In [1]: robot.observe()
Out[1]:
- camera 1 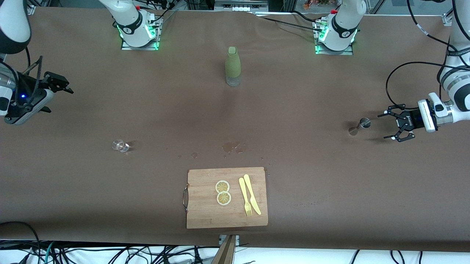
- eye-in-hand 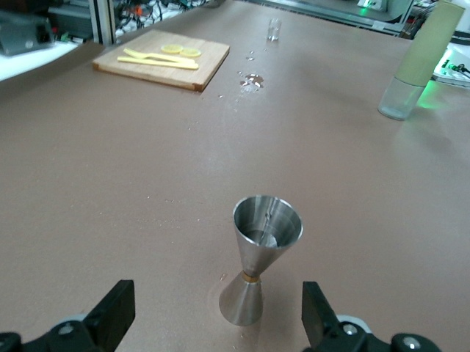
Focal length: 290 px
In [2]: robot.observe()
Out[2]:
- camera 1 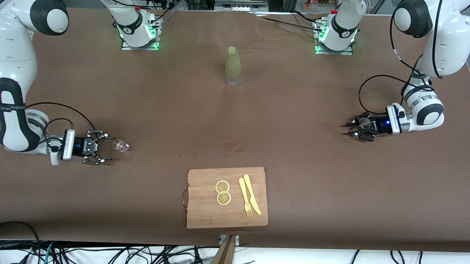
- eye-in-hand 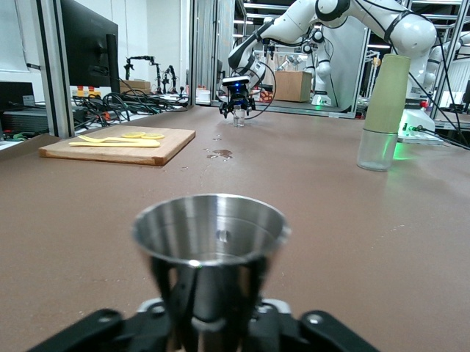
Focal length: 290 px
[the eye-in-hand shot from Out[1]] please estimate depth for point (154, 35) 0.803m
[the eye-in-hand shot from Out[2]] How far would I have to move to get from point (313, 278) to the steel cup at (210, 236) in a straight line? 0.171m
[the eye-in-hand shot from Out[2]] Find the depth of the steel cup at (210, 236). 0.111m
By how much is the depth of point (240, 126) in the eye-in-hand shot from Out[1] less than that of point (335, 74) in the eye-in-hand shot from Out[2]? 2.321m
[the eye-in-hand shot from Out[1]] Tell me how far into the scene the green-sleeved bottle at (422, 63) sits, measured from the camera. 0.577m
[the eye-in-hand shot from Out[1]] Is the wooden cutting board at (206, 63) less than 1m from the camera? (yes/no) yes
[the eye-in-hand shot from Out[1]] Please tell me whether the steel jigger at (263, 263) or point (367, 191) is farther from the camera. point (367, 191)
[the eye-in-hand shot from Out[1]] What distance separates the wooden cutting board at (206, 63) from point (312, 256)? 0.544m
